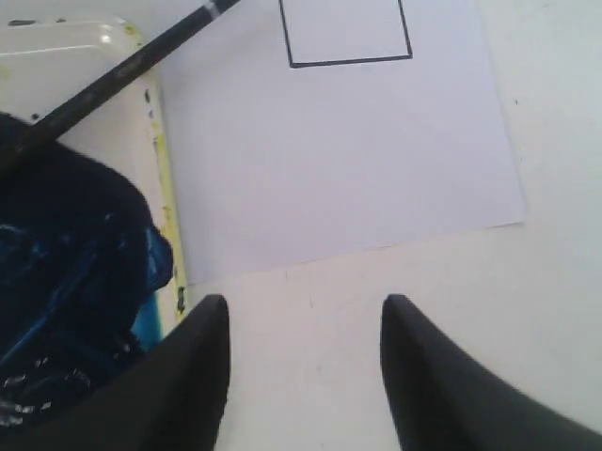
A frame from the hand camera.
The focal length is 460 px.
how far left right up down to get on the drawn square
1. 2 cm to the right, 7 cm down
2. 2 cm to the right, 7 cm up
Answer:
2.
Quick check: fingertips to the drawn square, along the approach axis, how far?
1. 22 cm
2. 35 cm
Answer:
1.
